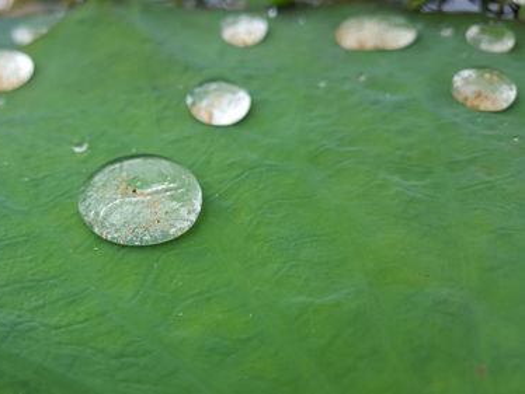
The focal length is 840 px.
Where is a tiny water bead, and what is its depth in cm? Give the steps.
Location: (141, 201)
Endpoints: (79, 205), (201, 197)
Size in pixels = sqrt((201 - 79)^2 + (205 - 197)^2) = 122 px
Physical size ≈ 1.2 cm
Depth = focal length * physical size / size in pixels = 840 * 1.2 / 122 = 8.3 cm
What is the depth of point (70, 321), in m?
0.074
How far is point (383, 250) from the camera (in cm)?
7.7
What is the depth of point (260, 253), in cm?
7.8
